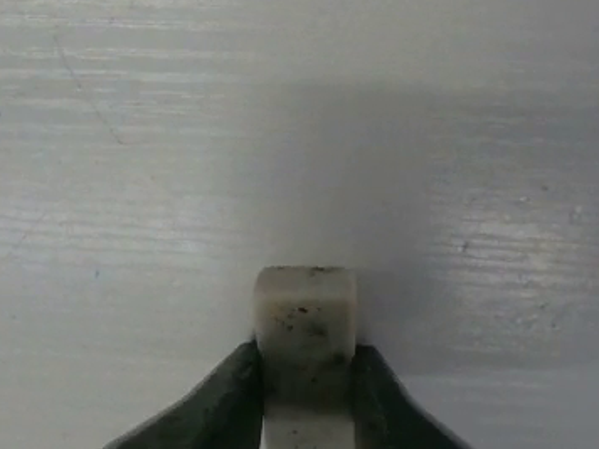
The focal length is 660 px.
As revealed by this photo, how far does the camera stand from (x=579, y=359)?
143 mm

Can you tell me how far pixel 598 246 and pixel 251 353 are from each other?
0.074 meters

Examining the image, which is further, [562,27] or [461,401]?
[461,401]

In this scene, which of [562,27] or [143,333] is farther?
[143,333]

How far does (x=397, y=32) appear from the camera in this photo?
118mm

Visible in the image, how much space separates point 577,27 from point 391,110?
0.115ft

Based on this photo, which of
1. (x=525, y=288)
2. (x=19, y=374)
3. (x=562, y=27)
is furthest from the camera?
(x=19, y=374)

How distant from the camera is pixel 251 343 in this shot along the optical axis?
0.469ft

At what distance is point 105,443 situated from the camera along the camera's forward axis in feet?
0.537

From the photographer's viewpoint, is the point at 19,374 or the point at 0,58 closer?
the point at 0,58

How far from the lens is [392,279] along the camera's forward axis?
138mm

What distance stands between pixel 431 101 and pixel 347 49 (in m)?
0.018

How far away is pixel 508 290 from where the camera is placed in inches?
5.39

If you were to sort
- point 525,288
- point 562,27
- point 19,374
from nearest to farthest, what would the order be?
point 562,27
point 525,288
point 19,374

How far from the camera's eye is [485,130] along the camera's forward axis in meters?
0.123

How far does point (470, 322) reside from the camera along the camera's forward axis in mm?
141

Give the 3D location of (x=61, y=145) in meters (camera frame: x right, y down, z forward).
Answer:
(-0.046, -0.015, 0.132)

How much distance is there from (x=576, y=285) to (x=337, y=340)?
52mm

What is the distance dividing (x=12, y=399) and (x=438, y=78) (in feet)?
0.406

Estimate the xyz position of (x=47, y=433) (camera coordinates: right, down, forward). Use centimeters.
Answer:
(-6.3, 5.2, 16.4)

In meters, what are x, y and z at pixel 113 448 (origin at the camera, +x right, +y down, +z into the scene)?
(-0.025, 0.030, 0.087)

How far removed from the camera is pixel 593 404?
0.148m

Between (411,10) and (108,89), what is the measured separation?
0.187 feet
